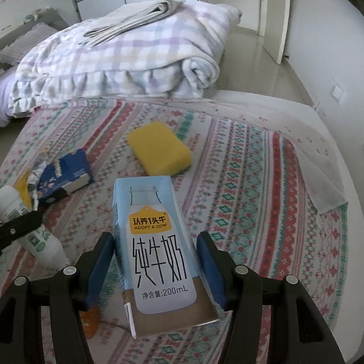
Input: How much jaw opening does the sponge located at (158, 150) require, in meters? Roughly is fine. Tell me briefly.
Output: The sponge located at (158, 150) measures 0.06 m across.
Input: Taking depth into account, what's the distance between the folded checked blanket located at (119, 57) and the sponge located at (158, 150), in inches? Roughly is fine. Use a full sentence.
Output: As the crow flies, the folded checked blanket located at (119, 57) to the sponge located at (158, 150) is 8 in.
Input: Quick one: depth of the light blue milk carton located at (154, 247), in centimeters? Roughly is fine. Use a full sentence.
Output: Along the camera's viewing axis, the light blue milk carton located at (154, 247) is 10 cm out.
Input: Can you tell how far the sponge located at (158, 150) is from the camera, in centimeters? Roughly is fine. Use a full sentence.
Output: From the viewpoint of this photo, the sponge located at (158, 150) is 23 cm away.
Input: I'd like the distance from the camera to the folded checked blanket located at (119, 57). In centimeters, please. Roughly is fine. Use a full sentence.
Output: The camera is separated from the folded checked blanket located at (119, 57) by 26 cm.
